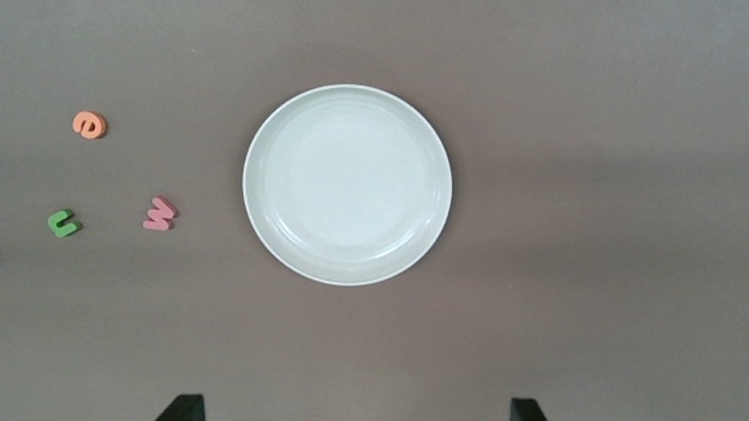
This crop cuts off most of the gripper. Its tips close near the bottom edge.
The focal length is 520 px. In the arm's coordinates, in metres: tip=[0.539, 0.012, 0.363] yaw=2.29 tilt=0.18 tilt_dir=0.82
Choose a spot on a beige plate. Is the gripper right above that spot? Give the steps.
Beige plate: pixel (348, 185)
Going straight down, the gripper lands at: (374, 174)
Offset right in the picture: about -0.026 m
Offset up in the picture: about -0.010 m
Picture right, in the arm's axes = (cos(yaw), sin(yaw)) = (cos(2.29), sin(2.29)) = (-0.659, 0.752)
Picture up, in the arm's axes = (-sin(yaw), cos(yaw)) = (-0.752, -0.659)
Move = offset right * picture right + offset up * picture up = -0.026 * (-0.659, 0.752) + (-0.010) * (-0.752, -0.659) = (0.025, -0.013) m
New position = tip + move = (0.539, 0.012) + (0.025, -0.013) = (0.564, -0.001) m
Length of the move = sqrt(0.025^2 + (-0.013)^2) = 0.028 m
Lined up (within 0.02 m)? 0.028 >= 0.02, so no
